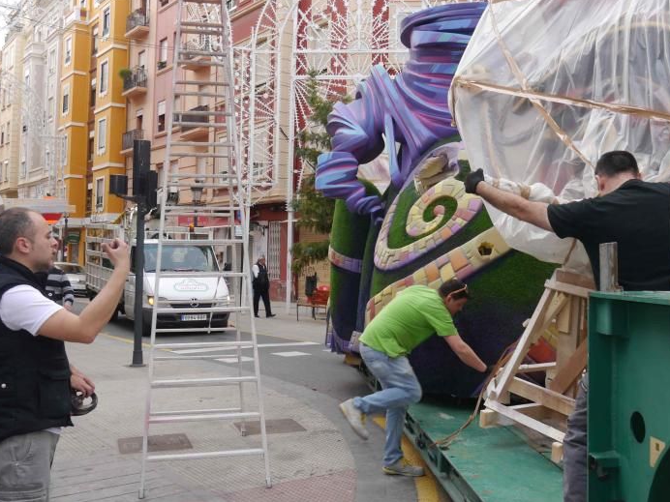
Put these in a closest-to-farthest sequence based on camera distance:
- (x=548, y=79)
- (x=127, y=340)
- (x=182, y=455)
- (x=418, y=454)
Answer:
(x=548, y=79) → (x=182, y=455) → (x=418, y=454) → (x=127, y=340)

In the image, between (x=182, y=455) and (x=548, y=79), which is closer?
(x=548, y=79)

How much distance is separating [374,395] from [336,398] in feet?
9.83

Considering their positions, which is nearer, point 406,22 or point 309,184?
point 406,22

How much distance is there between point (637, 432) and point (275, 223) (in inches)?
969

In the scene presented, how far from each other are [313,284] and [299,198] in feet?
8.07

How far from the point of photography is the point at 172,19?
3295 centimetres

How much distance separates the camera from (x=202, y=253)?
17.2m

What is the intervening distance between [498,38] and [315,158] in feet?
46.3

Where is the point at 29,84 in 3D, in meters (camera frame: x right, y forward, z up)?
(-16.60, 41.78, 9.08)

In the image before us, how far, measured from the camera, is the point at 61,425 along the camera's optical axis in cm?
323

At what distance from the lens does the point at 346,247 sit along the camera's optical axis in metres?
8.55

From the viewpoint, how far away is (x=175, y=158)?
6.57 meters

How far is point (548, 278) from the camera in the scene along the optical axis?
5966mm

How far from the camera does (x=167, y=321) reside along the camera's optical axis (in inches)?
617

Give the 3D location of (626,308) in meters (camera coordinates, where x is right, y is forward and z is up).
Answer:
(0.94, 2.38, -0.18)

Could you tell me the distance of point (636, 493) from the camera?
2.31 m

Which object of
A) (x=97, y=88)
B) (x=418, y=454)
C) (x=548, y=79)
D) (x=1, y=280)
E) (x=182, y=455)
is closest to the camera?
(x=1, y=280)

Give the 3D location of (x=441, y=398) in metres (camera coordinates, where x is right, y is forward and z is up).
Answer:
(0.94, 6.67, -1.30)

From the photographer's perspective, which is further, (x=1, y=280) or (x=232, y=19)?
(x=232, y=19)

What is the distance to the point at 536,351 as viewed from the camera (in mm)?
6142

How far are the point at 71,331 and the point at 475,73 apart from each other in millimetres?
2841

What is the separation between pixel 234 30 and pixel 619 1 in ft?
86.4
